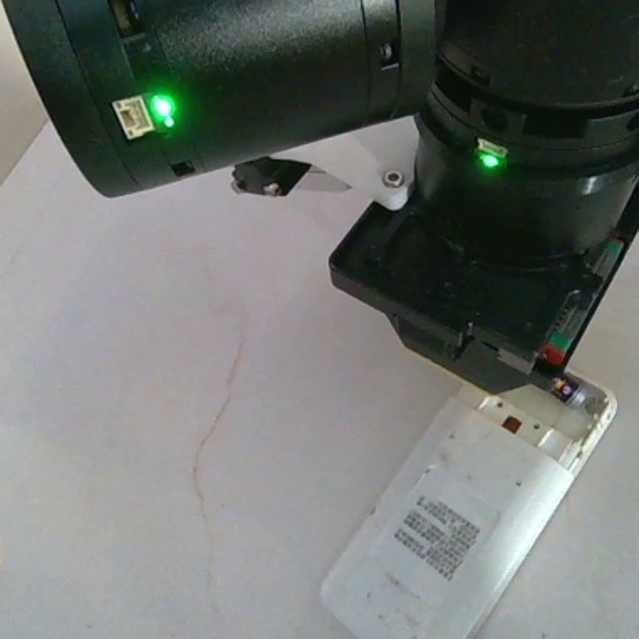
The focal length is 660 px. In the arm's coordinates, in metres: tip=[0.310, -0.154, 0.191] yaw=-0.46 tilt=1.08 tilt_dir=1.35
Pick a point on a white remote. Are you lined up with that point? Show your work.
White remote: pixel (472, 537)
Spot straight below the gripper: (531, 629)
Offset right in the image ≈ -0.013 m
Offset up in the image ≈ 0.028 m
Image right, in the arm's axes = (cos(yaw), sin(yaw)) = (cos(-0.46), sin(-0.46)) = (0.896, -0.444)
Image up, in the arm's axes = (-sin(yaw), cos(yaw)) = (0.444, 0.896)
Move = offset right * image right + offset up * image up = -0.013 * (0.896, -0.444) + 0.028 * (0.444, 0.896) = (0.001, 0.031) m
New position = tip + move = (0.310, -0.154) + (0.001, 0.031) = (0.311, -0.123) m
Distance to move = sqrt(0.001^2 + 0.031^2) = 0.031 m
Lined up (within 0.02 m)? 0.031 >= 0.02, so no
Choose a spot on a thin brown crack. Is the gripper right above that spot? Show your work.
Thin brown crack: pixel (203, 445)
Spot straight below the gripper: (531, 629)
Offset right in the image ≈ -0.138 m
Offset up in the image ≈ 0.085 m
Image right, in the arm's axes = (cos(yaw), sin(yaw)) = (cos(-0.46), sin(-0.46)) = (0.896, -0.444)
Image up, in the arm's axes = (-sin(yaw), cos(yaw)) = (0.444, 0.896)
Move = offset right * image right + offset up * image up = -0.138 * (0.896, -0.444) + 0.085 * (0.444, 0.896) = (-0.086, 0.137) m
New position = tip + move = (0.310, -0.154) + (-0.086, 0.137) = (0.224, -0.017) m
Distance to move = sqrt((-0.086)^2 + 0.137^2) = 0.162 m
Lined up (within 0.02 m)? 0.162 >= 0.02, so no
